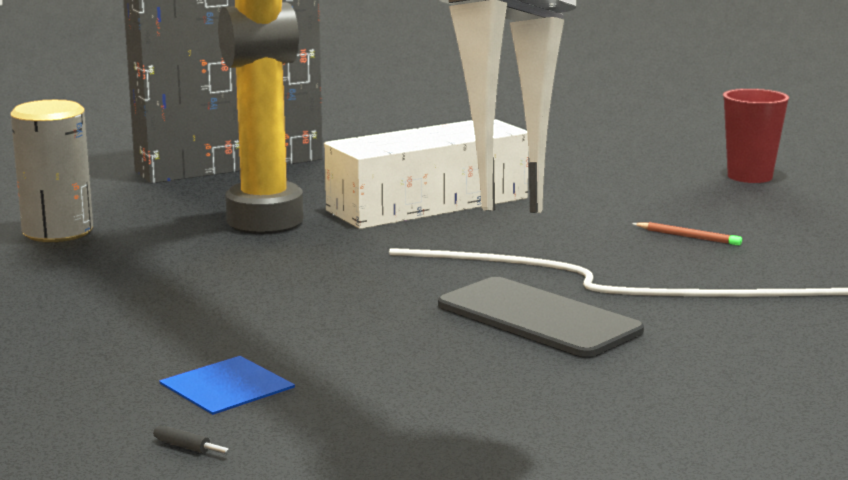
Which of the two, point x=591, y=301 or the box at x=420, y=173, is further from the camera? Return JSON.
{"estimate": "box at x=420, y=173"}

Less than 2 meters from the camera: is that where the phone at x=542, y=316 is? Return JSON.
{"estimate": true}

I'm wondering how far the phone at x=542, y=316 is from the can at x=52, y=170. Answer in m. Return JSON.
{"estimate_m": 0.49}

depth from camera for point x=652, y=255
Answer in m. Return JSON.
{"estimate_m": 1.30}

